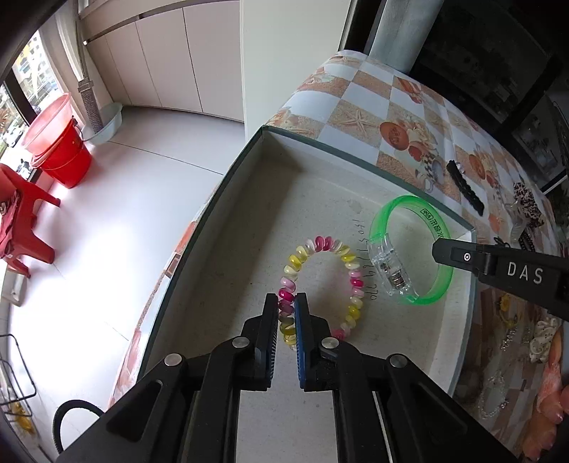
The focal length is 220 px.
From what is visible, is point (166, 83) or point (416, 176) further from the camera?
point (166, 83)

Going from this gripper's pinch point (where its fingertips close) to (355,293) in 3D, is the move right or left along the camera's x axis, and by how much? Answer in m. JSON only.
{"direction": "right", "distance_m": 0.047}

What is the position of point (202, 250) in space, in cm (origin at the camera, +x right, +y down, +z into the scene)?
(-5.3, 0.4, 13.1)

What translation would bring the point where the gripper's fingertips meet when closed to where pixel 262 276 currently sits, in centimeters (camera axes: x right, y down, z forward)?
(-1.6, -1.3, 1.5)

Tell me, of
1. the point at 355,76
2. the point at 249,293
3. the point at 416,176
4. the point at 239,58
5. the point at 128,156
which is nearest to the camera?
the point at 249,293

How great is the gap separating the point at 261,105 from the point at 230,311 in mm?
651

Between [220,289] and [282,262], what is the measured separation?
4.6cm

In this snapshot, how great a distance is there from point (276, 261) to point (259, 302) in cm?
3.0

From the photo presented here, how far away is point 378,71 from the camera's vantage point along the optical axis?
28.6 centimetres

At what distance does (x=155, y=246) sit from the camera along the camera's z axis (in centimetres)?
72.1

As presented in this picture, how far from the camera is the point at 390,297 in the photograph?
0.494ft

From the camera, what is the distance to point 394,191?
159 mm

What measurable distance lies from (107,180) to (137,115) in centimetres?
46.6

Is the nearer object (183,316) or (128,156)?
(183,316)

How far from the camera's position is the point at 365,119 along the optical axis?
0.724 ft

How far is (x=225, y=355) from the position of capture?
0.067m

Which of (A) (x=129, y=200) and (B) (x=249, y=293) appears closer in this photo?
(B) (x=249, y=293)

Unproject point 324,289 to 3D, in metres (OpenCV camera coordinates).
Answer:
(0.025, 0.032, 0.147)

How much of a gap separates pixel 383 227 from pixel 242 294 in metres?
0.100

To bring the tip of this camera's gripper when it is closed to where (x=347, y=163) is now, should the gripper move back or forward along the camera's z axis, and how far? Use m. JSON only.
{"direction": "forward", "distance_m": 0.023}

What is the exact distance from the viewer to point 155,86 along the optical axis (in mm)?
719

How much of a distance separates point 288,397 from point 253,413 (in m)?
0.027

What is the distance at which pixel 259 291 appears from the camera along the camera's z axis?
14.2 cm

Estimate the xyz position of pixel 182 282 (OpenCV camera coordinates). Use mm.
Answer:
(-61, 23, 117)

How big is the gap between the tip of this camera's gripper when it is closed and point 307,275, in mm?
26

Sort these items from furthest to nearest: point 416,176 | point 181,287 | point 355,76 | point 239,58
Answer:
point 239,58 > point 355,76 > point 416,176 > point 181,287

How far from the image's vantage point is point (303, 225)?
0.529 ft
